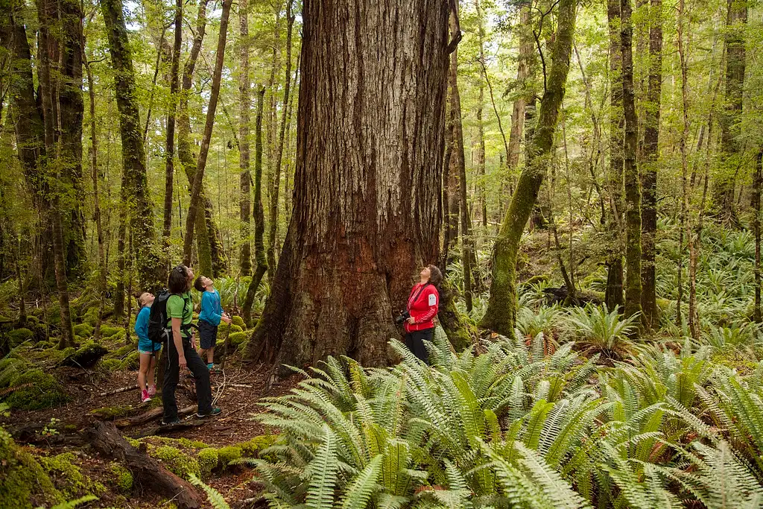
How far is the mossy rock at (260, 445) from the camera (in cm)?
363.7
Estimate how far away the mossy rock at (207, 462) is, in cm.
348.0
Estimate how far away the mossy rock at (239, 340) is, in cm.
665.6
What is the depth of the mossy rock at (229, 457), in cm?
349.6
